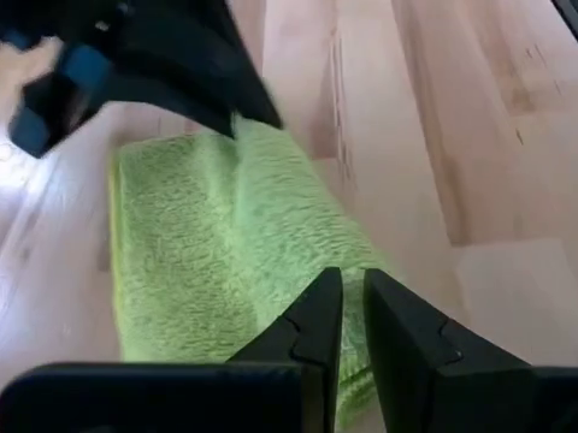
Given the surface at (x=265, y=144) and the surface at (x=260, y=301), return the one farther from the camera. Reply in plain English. Of the two, the surface at (x=265, y=144) and the surface at (x=260, y=301), the farther is the surface at (x=265, y=144).
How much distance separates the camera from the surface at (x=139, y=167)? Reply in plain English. The distance between the lens and the surface at (x=139, y=167) is 8.1 inches.
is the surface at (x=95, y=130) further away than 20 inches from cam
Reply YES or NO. NO
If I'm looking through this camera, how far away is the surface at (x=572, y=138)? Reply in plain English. The distance between the lens and the surface at (x=572, y=138) is 6.7 inches.
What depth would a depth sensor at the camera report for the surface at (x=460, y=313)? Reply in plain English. The z-distance from the camera to the surface at (x=460, y=313) is 5.6 inches.
